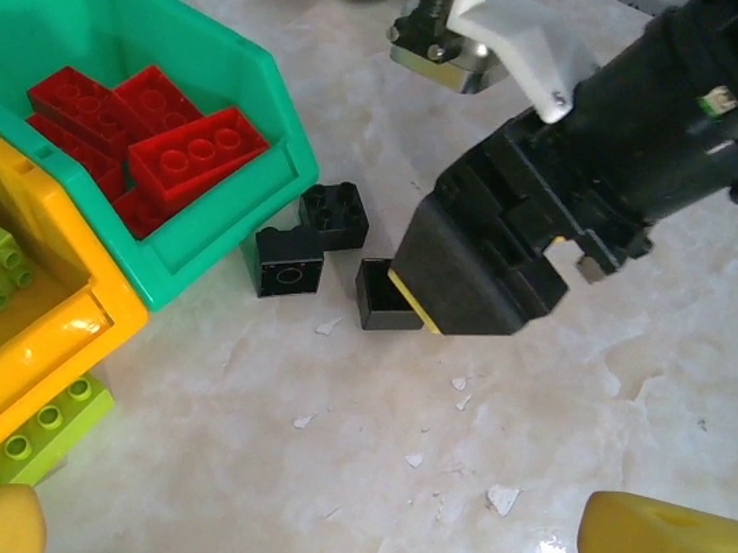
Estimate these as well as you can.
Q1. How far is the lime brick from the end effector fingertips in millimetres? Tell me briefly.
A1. 165 millimeters away.

